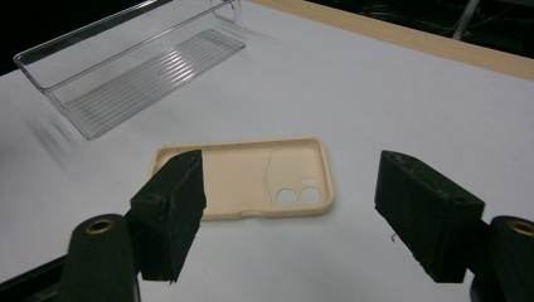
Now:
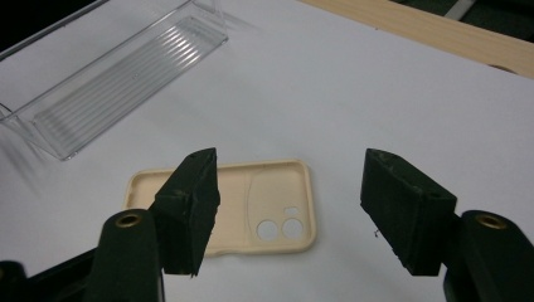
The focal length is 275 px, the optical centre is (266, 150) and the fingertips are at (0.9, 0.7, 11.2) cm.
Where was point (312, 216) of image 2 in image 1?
[329, 184]
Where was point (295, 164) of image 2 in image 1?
[311, 141]
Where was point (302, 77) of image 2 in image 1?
[315, 76]
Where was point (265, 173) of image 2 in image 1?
[282, 150]
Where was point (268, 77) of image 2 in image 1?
[284, 76]
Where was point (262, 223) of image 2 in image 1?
[281, 191]
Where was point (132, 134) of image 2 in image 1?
[157, 118]
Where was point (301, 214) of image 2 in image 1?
[318, 184]
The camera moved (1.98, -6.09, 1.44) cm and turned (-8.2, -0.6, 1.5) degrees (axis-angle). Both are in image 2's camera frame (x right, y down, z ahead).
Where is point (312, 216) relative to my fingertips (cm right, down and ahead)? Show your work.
Match in image 1: (329, 184)
Lens distortion: small
With the camera's turn undone = (329, 184) rotated by (8.2, 0.6, -1.5) degrees = (332, 143)
Parallax in y = 143 - 216 = -73 px
Pixels from centre = 143 - 150 = -7 px
Depth = (focal length · move down - pixels from centre · move ahead) / parallax = (275 · (-6.09) - (-7) · 1.44) / (-73) = (-1674.75 - (-10.08)) / (-73) = -1664.67 / (-73) = 22.8 cm
Right of the camera = (x - centre x) · depth / focal length = (312 - 266) · 22.8 / 275 = 3.8 cm
Down from the camera = (y - centre y) · depth / focal length = (216 - 150) · 22.8 / 275 = 5.5 cm
From the fingertips = (right, down, depth) - fingertips = (3.8, 5.5, 22.8) - (0.9, 0.7, 11.2) = (2.9, 4.8, 11.6) cm
Between the fingers? no
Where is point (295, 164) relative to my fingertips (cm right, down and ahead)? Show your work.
Match in image 1: (311, 141)
Lens distortion: small
With the camera's turn undone = (311, 141) rotated by (8.2, 0.6, -1.5) degrees = (314, 100)
Parallax in y = 100 - 164 = -64 px
Pixels from centre = 100 - 150 = -50 px
Depth = (focal length · move down - pixels from centre · move ahead) / parallax = (275 · (-6.09) - (-50) · 1.44) / (-64) = (-1674.75 - (-72)) / (-64) = -1602.75 / (-64) = 25.0 cm
Right of the camera = (x - centre x) · depth / focal length = (295 - 266) · 25.0 / 275 = 2.6 cm
Down from the camera = (y - centre y) · depth / focal length = (164 - 150) · 25.0 / 275 = 1.3 cm
From the fingertips = (right, down, depth) - fingertips = (2.6, 1.3, 25.0) - (0.9, 0.7, 11.2) = (1.7, 0.6, 13.8) cm
Between the fingers? no
